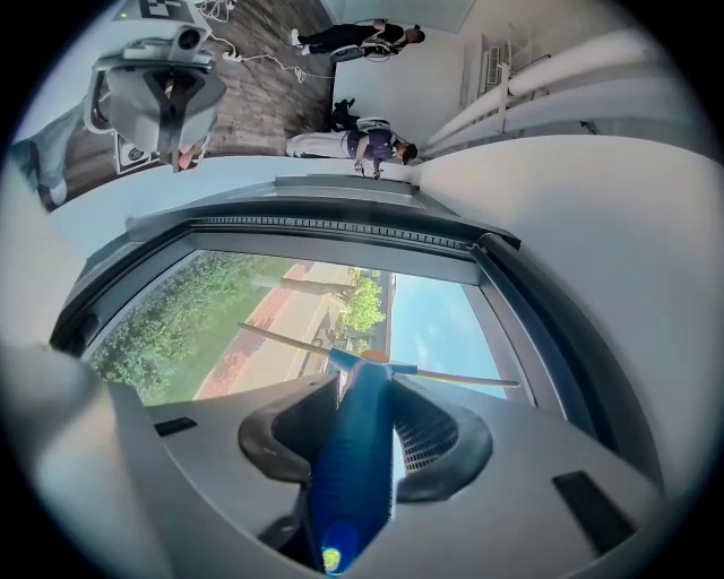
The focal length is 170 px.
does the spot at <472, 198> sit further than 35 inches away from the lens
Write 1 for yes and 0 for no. 0
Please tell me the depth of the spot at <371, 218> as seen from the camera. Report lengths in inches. 12.6 inches
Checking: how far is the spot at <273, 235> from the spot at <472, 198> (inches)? 26.6 inches
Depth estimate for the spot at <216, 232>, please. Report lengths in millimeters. 337 millimeters
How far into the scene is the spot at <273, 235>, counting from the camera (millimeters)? 328 millimeters
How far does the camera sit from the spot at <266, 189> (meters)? 1.609 meters
